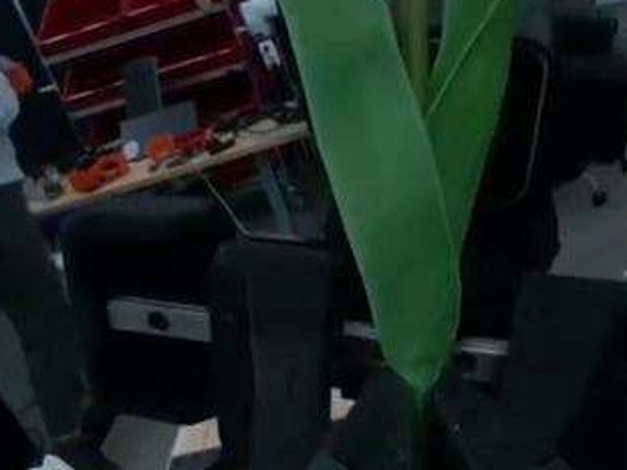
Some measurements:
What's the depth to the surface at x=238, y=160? 267.3 cm, roughly.
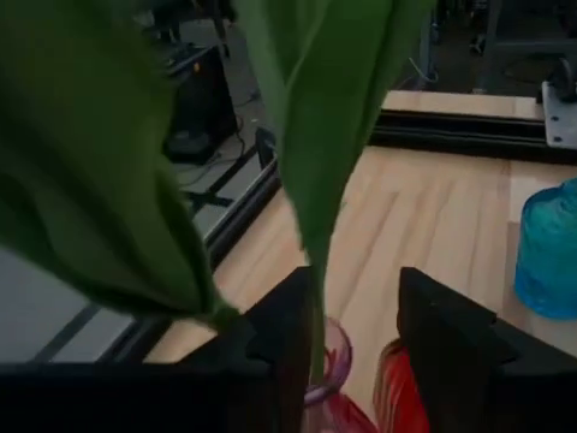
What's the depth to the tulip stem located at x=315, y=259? 11.0 cm, roughly.
